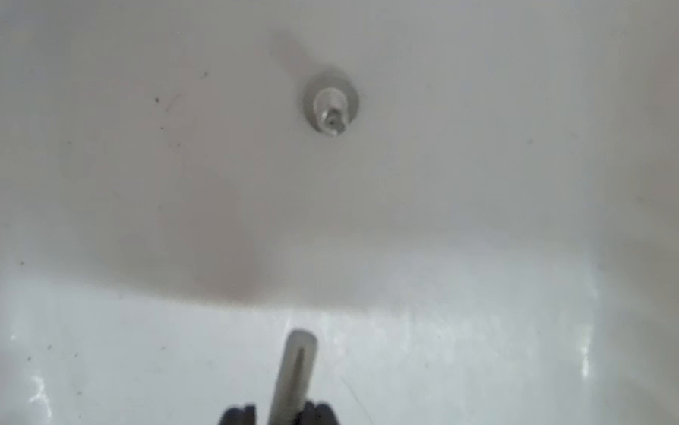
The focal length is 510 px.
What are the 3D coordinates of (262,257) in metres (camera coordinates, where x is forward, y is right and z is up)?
(0.114, -0.018, -0.009)

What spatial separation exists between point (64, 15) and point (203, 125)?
1.33 inches

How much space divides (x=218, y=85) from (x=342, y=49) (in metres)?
0.03

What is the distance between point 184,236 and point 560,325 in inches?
3.28

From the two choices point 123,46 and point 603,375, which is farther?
point 603,375

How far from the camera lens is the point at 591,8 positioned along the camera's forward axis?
9.3 cm

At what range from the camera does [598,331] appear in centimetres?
12.2

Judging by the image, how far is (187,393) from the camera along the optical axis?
0.416ft

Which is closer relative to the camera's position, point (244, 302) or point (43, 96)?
point (43, 96)

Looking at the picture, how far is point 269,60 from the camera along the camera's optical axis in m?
0.10

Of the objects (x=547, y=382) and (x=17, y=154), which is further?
(x=547, y=382)

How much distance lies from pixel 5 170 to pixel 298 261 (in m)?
0.07

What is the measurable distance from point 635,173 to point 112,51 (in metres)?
0.10

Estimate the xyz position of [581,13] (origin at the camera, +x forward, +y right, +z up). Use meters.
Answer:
(0.093, 0.042, 0.034)

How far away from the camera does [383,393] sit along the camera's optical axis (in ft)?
0.42

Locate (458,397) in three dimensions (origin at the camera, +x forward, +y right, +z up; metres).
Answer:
(0.128, 0.026, -0.038)

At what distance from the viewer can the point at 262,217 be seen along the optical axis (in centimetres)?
11.0

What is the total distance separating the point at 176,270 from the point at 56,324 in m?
0.03

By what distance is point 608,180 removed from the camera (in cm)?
10.7

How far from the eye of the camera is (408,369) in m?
0.13

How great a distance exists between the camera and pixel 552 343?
12.3cm
